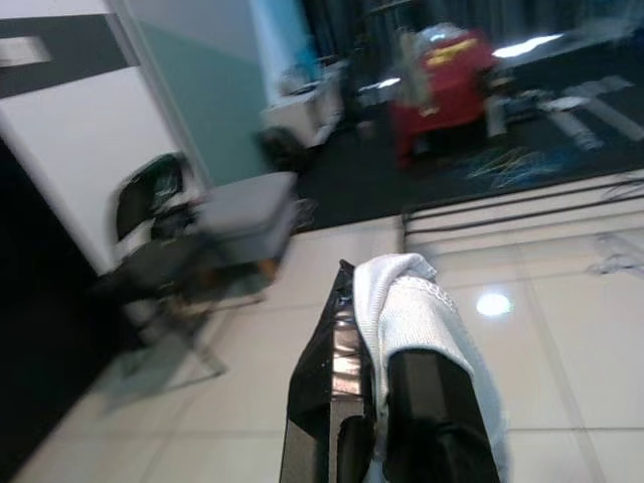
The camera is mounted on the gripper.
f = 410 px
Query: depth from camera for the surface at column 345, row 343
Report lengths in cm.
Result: ~7.3 cm
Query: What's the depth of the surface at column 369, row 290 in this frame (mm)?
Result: ~84 mm
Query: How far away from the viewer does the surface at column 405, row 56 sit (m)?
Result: ~1.139 m
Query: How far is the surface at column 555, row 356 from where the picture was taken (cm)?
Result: ~98.3 cm
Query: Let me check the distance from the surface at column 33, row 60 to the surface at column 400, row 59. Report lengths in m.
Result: ~1.082 m
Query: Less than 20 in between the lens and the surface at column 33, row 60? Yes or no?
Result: No
